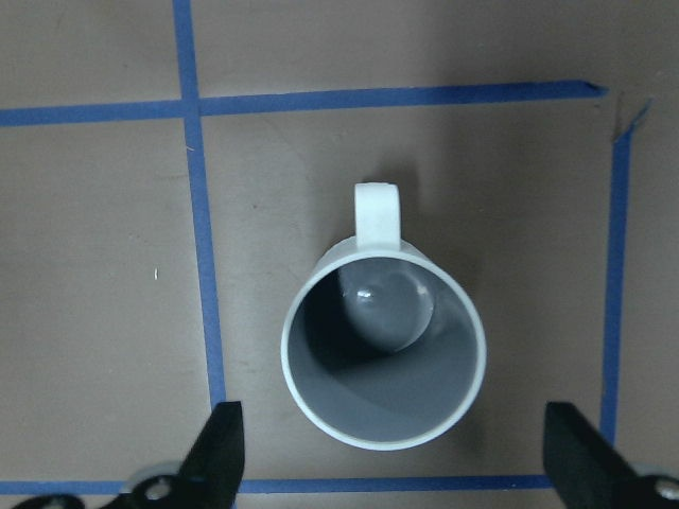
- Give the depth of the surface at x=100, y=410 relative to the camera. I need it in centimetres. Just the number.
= 32
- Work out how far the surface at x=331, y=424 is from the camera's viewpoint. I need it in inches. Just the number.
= 8
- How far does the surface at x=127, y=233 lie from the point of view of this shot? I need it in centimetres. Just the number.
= 30
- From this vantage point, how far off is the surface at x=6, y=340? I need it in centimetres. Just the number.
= 31
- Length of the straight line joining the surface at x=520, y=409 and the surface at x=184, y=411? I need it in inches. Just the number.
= 8
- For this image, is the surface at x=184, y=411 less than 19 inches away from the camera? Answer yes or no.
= yes
